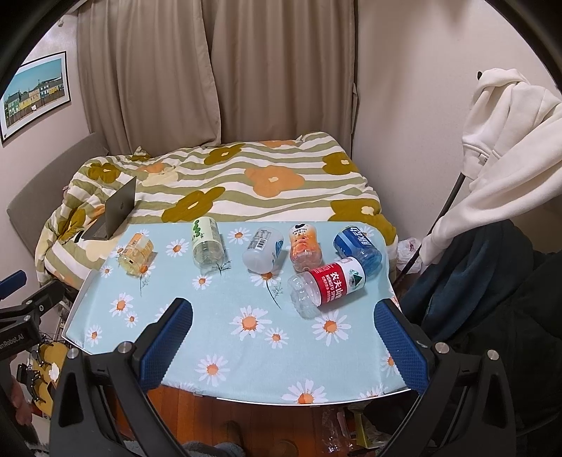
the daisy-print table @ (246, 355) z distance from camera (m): 0.299
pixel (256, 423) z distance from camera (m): 0.704
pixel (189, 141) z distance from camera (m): 1.424
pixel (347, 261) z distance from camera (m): 0.358
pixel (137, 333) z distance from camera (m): 0.310
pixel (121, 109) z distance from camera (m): 1.137
